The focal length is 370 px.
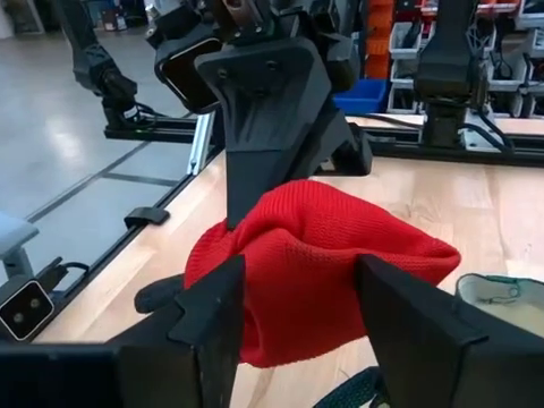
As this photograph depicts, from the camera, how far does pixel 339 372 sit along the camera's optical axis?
29.1 centimetres

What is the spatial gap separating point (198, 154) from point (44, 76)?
5.370 m

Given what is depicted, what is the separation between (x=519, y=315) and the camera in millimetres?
168

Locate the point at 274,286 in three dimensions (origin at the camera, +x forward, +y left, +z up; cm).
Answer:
(10.8, -0.1, -2.4)

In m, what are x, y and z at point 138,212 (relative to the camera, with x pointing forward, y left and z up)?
(0.501, 0.184, -0.012)

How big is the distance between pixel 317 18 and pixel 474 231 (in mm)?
346

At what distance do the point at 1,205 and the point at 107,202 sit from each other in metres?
0.700

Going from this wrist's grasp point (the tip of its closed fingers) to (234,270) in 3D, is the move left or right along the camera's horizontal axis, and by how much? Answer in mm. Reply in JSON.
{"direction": "left", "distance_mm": 18}

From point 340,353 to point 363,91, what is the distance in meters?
2.138

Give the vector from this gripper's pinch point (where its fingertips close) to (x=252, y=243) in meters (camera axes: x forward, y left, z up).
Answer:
(0.007, 0.014, 0.007)

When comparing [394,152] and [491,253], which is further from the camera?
[394,152]

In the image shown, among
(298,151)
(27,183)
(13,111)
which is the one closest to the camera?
(298,151)

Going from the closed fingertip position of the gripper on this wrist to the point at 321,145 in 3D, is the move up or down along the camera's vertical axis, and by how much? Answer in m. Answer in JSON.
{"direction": "up", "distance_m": 0.046}

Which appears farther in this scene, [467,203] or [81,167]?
[81,167]

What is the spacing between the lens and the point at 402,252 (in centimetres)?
11.1

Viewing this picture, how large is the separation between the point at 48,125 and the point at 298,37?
12.870 feet

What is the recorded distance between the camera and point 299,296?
109mm

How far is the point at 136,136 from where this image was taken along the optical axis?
74.1cm

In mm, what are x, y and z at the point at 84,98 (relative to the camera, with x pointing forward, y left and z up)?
(4010, 2087, 1178)

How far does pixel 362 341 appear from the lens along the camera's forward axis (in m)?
0.314

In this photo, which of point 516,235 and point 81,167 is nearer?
point 516,235

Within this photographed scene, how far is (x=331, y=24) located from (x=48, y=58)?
608.7cm

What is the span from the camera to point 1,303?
315 mm

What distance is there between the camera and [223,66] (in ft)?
0.530

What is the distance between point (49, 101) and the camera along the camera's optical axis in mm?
4032

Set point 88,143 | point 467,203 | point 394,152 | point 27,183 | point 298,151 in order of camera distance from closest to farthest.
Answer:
point 298,151 → point 467,203 → point 394,152 → point 27,183 → point 88,143

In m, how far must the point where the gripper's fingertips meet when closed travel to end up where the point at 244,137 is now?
0.077
